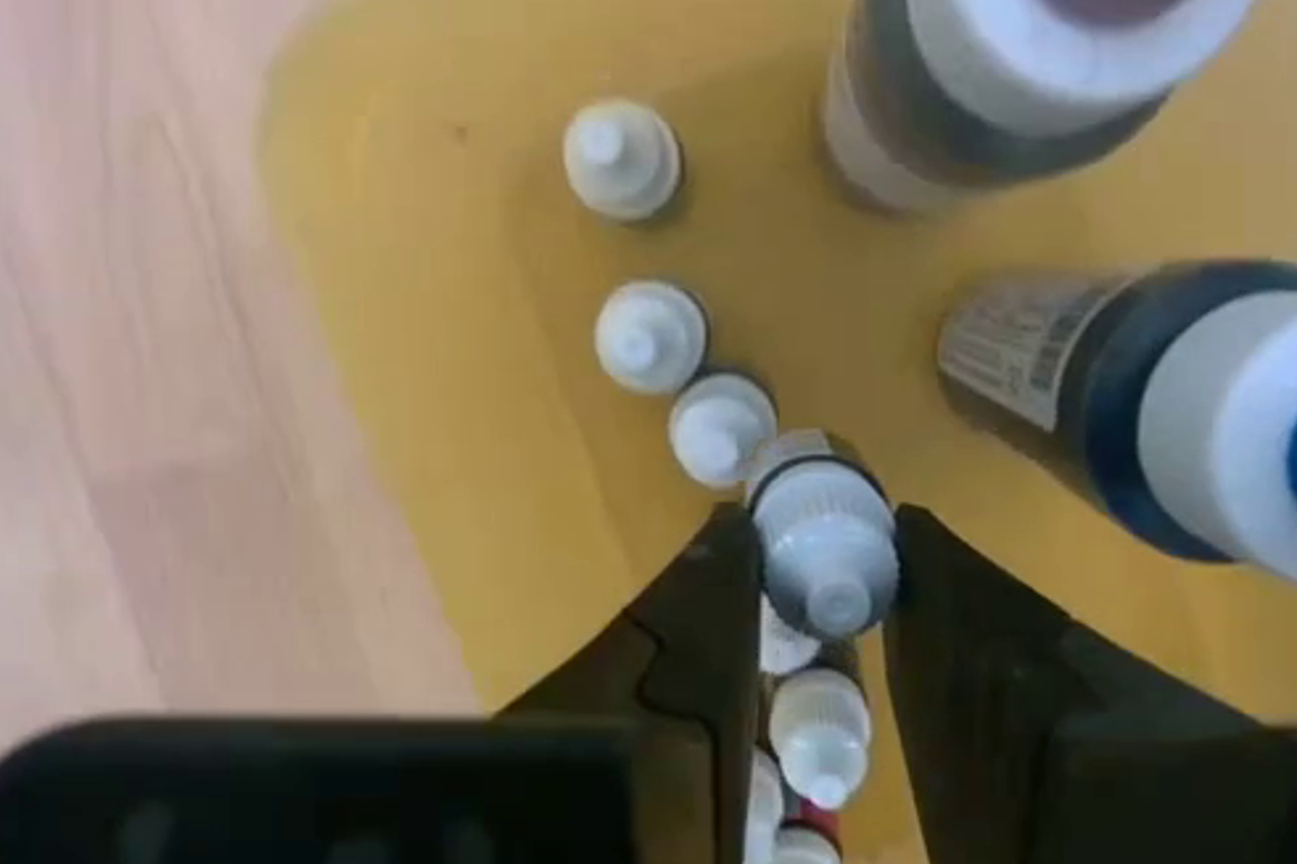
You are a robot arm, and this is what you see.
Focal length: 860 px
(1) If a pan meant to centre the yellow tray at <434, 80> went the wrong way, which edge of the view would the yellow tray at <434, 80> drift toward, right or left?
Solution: left
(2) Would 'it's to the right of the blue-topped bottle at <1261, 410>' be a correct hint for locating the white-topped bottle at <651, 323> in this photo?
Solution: no
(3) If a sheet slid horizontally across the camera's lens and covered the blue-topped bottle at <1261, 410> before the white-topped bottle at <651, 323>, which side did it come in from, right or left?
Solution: right
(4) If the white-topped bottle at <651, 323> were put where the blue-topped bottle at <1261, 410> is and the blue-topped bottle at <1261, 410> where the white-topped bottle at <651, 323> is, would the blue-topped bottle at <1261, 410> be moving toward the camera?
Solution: no
